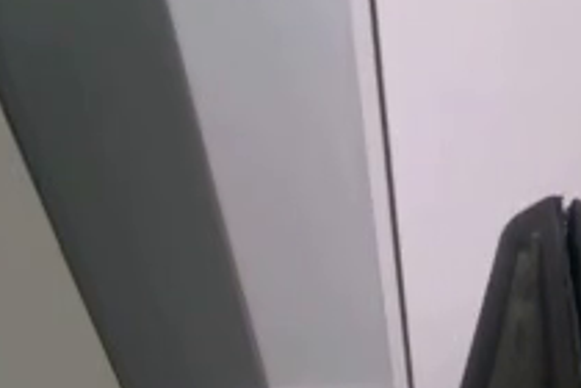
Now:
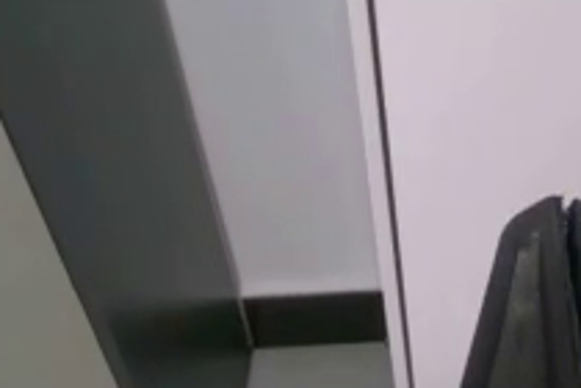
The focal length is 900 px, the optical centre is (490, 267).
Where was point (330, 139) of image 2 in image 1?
[352, 275]
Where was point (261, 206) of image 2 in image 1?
[290, 327]
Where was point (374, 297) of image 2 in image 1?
out of view
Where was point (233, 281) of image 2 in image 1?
[263, 387]
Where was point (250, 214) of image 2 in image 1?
[280, 334]
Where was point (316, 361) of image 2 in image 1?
out of view
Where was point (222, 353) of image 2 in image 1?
out of view
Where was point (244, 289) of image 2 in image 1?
out of view
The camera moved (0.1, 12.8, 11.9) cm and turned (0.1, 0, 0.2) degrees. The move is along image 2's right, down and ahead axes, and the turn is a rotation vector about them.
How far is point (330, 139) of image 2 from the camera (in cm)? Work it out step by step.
Same point in image 1: (352, 275)
Lens distortion: small
With the camera's turn undone = (352, 275) rotated by (-0.1, 0, -0.2) degrees = (352, 277)
Parallax in y = 277 - 139 = 138 px
Pixels from centre = 277 - 267 = 10 px
Depth = (focal length × move down - pixels from centre × move ahead) / parallax = (900 × 12.8 - 10 × 11.9) / 138 = (11520 - 119) / 138 = 11401 / 138 = 82.6 cm
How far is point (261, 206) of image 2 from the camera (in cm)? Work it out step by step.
Same point in image 1: (290, 327)
Lens distortion: small
With the camera's turn undone = (290, 327) rotated by (-0.1, 0, -0.2) degrees = (290, 329)
Parallax in y = 329 - 206 = 123 px
Pixels from centre = 329 - 267 = 62 px
Depth = (focal length × move down - pixels from centre × move ahead) / parallax = (900 × 12.8 - 62 × 11.9) / 123 = (11520 - 737.8) / 123 = 10782.2 / 123 = 87.7 cm
